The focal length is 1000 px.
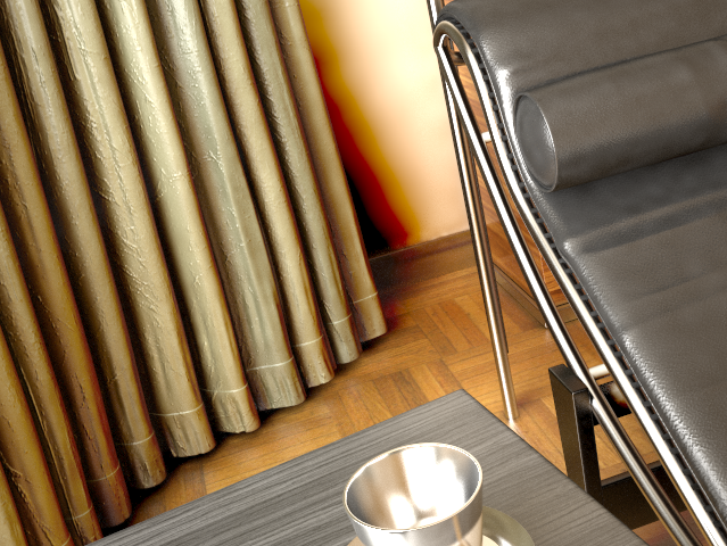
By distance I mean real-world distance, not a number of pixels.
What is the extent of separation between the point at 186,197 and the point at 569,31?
0.80 m

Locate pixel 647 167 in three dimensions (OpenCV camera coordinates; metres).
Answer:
(0.37, -0.14, 1.30)

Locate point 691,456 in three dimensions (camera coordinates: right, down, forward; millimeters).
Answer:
(340, 189, 1063)

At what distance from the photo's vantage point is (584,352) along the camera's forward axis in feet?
6.68

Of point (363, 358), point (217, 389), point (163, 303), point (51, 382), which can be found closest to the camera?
point (51, 382)

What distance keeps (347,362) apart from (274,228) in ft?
1.17

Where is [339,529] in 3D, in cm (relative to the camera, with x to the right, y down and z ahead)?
(-2, 20, 81)

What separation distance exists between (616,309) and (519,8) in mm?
446

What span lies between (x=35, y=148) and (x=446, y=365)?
93cm

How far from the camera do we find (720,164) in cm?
129

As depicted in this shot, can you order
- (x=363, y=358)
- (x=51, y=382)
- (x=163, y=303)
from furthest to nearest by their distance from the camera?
(x=363, y=358) > (x=163, y=303) > (x=51, y=382)

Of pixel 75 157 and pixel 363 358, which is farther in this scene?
pixel 363 358

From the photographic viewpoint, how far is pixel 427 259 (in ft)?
8.23

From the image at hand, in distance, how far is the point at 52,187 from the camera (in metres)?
1.66

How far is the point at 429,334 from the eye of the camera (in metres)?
2.25

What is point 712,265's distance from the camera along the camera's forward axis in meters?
1.20

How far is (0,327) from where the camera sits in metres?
1.50

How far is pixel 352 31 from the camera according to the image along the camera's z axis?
2279 mm

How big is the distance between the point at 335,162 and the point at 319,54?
0.32 meters

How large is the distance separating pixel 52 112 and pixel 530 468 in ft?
3.57

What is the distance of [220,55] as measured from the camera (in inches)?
73.1

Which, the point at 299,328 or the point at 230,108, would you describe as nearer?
the point at 230,108

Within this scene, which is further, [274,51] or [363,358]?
[363,358]
